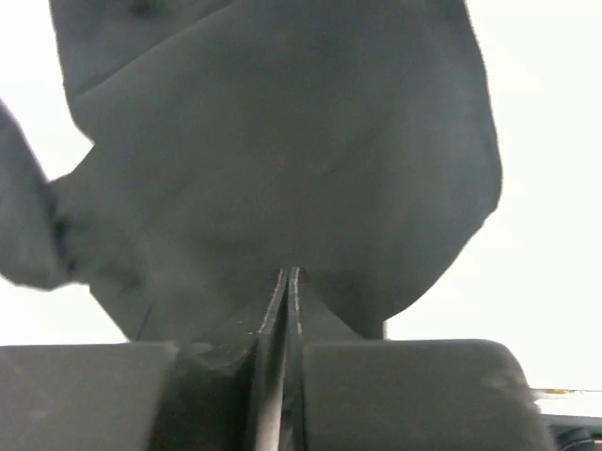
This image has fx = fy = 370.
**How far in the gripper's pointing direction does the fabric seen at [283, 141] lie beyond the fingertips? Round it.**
The forward distance from the fingertips along the gripper's pointing direction to the fabric seen at [283, 141] is 0.15 meters.

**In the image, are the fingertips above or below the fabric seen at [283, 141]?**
The fingertips appear below the fabric seen at [283, 141] in the image.

